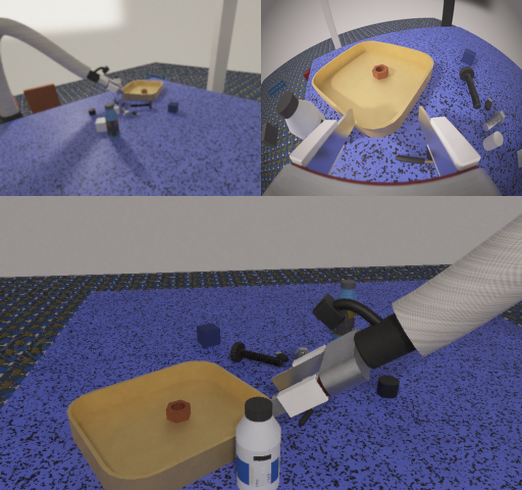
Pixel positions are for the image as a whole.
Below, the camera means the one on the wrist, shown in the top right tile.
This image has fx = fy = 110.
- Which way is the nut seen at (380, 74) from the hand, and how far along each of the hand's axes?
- 1.6 cm to the left, 4.4 cm up, 10.9 cm forward
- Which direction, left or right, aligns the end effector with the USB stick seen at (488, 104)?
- right
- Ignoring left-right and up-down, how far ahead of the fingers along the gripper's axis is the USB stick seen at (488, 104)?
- 3.5 cm
